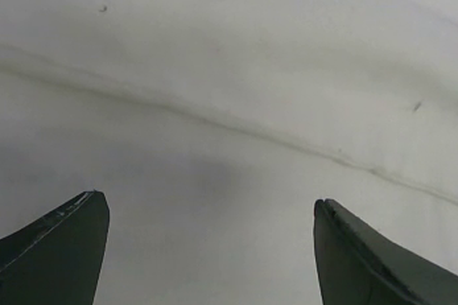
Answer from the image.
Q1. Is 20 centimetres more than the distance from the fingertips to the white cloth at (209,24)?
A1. yes

